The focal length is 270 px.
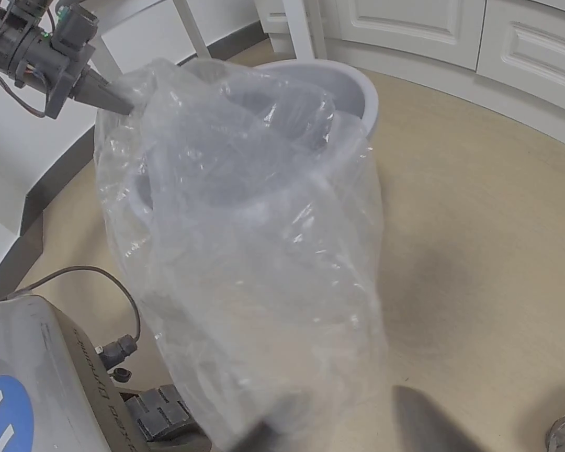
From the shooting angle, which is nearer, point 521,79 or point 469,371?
point 469,371

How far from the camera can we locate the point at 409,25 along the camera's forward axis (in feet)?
1.657

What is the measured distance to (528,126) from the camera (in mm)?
421

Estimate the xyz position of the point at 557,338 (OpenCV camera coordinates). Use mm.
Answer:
(339, 139, 209)

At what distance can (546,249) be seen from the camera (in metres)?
0.277

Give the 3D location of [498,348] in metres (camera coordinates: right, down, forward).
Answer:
(0.255, 0.147, 0.238)

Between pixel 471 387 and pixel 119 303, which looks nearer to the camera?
pixel 471 387

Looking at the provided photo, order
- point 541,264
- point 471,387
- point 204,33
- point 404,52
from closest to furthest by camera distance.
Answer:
point 471,387
point 541,264
point 404,52
point 204,33

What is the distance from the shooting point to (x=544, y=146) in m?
0.381

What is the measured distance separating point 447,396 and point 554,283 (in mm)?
224

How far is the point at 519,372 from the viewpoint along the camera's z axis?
211mm

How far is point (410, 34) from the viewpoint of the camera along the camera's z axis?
0.519 m

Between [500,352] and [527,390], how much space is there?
59mm

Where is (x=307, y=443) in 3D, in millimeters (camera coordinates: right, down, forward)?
(17, 252, 259)

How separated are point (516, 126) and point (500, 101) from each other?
0.066m

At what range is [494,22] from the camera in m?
0.342

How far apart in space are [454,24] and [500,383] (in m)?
0.651

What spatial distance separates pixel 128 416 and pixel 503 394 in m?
0.386

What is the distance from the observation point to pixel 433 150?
1.502 ft

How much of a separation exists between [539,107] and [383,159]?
36.0 centimetres

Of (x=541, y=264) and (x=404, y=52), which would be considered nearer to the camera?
(x=541, y=264)

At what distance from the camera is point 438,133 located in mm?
481

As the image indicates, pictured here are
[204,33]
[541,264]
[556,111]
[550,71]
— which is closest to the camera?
[541,264]
